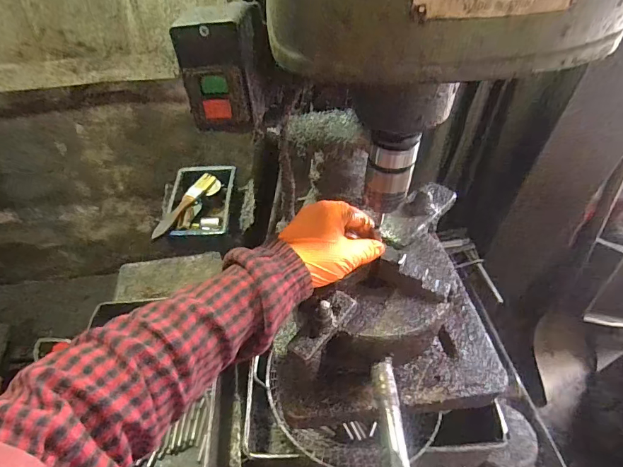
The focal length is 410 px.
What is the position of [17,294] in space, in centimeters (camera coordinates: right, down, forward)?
(-132.1, 27.6, 174.7)

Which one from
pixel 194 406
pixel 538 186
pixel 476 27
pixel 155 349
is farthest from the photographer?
pixel 538 186

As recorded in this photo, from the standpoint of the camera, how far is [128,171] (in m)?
1.423

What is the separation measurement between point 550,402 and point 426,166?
97.4cm

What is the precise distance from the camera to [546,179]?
3.616 ft

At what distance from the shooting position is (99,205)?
1.493m

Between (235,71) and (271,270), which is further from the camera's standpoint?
(271,270)

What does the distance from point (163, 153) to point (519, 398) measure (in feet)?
4.135

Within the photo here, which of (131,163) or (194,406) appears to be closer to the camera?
(194,406)

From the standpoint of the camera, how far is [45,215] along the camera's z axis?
148.8 centimetres

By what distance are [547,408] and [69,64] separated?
1901 millimetres

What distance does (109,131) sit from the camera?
1.317 m

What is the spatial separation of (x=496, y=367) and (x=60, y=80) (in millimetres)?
1257

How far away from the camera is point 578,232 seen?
1.323 m

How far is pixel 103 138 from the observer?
133.4 cm

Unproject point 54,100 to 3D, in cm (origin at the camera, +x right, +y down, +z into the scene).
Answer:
(-77.7, -40.0, 121.5)

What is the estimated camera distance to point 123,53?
3.701 feet

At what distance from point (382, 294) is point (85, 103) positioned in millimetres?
1182

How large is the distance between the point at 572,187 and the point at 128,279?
1.195m

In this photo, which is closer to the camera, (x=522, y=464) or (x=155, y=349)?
(x=155, y=349)

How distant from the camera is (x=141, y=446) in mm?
300

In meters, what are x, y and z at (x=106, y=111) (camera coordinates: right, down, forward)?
(-0.641, -0.380, 1.268)

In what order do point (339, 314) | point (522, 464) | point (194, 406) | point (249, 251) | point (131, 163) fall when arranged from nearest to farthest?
1. point (249, 251)
2. point (339, 314)
3. point (194, 406)
4. point (522, 464)
5. point (131, 163)
